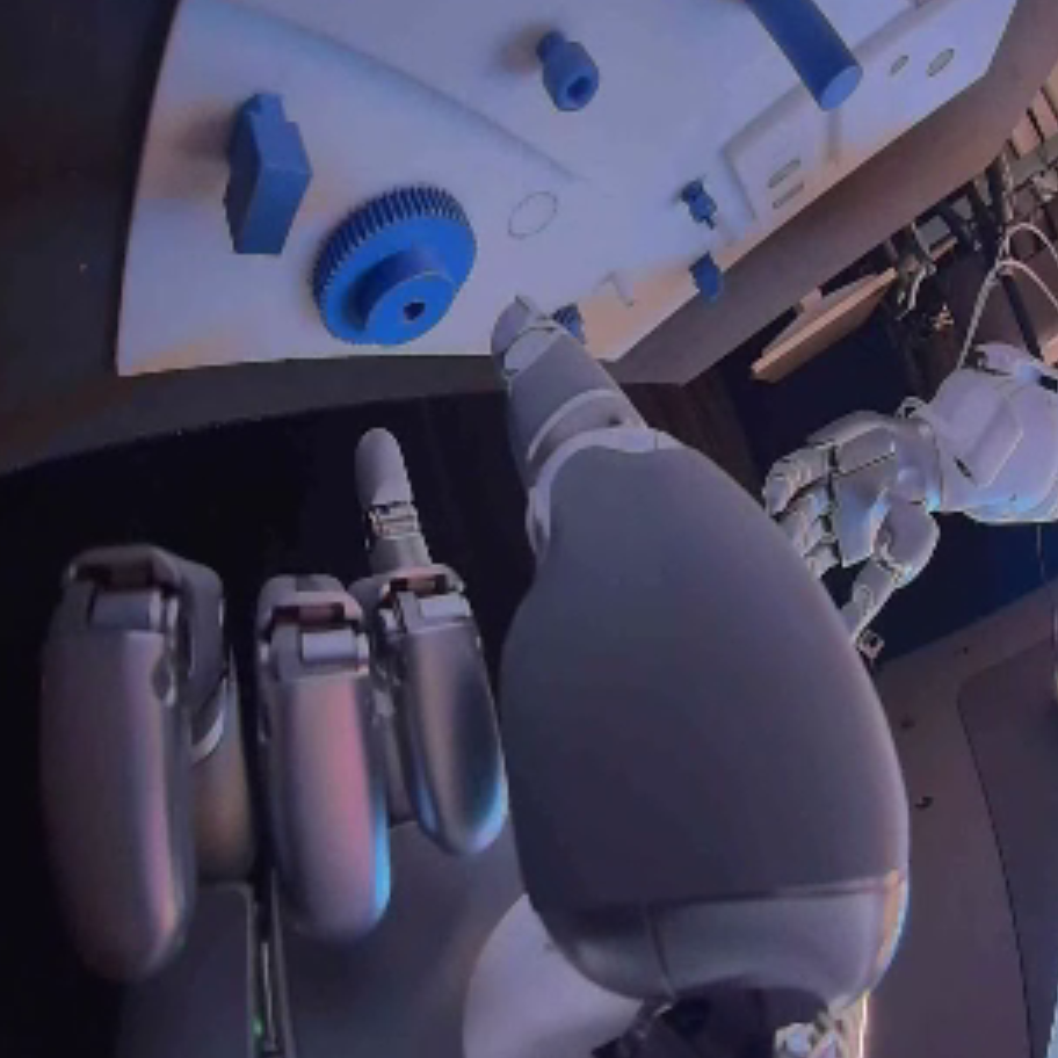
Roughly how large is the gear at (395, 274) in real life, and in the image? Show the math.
Actual size: about 4.7 cm
Edge pixels: (395, 193), (395, 346)
Size in the image = 346 - 193 = 153 px
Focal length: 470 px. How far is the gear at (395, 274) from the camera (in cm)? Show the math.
Depth = focal length * actual size / size in the image = 470 * 4.7 / 153 = 14.4 cm
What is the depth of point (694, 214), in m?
0.223
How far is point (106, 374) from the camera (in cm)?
13.3
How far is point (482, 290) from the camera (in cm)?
21.8
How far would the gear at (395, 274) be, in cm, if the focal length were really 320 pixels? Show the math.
Depth = focal length * actual size / size in the image = 320 * 4.7 / 153 = 9.8 cm
